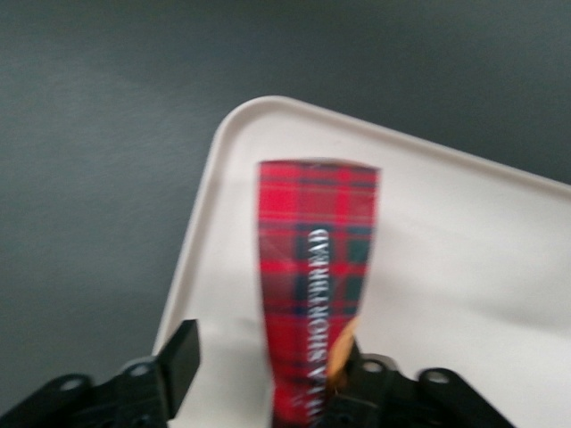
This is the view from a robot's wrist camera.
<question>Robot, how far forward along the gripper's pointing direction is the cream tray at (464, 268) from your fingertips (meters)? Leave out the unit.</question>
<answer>0.06</answer>
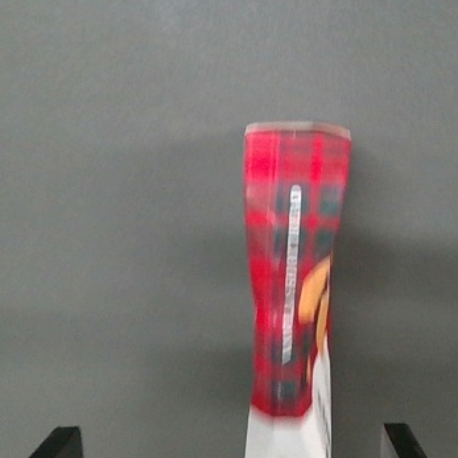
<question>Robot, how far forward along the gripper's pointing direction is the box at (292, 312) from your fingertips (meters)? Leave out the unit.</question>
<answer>0.05</answer>
